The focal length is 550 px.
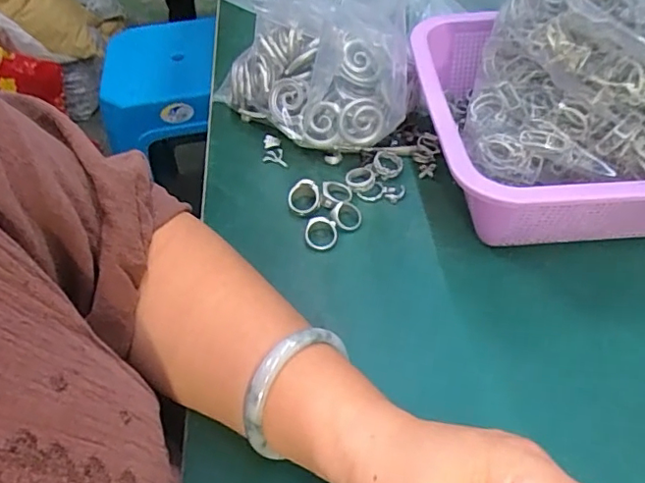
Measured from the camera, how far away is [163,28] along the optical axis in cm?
108.4

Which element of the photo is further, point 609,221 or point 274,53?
point 274,53

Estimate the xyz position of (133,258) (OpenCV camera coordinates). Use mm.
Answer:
(-96, 9, 281)

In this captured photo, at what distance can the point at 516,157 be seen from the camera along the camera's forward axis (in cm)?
35.9

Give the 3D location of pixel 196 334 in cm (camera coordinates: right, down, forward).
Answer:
(-6.4, 4.7, 28.2)

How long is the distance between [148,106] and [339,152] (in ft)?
2.217

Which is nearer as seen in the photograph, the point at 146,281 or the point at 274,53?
the point at 146,281

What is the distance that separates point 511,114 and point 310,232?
6.36 inches

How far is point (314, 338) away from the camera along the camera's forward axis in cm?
27.8

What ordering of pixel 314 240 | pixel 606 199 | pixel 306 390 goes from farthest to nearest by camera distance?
1. pixel 314 240
2. pixel 606 199
3. pixel 306 390

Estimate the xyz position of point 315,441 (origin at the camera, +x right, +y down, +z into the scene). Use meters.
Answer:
(-0.003, 0.089, 0.247)

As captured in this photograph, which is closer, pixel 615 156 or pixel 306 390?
pixel 306 390

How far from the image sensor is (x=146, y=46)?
1076 mm

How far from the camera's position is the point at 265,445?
268 mm

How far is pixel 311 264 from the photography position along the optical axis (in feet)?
1.290

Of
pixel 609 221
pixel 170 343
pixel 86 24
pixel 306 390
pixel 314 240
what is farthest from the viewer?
pixel 86 24

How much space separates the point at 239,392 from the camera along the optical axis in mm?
277

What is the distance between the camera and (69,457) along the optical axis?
0.624ft

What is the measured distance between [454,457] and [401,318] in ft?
0.523

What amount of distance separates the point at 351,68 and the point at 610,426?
30.2 cm

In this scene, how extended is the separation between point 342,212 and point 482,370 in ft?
0.495

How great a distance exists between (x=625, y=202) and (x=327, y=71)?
9.38 inches

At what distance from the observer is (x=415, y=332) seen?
35.8cm
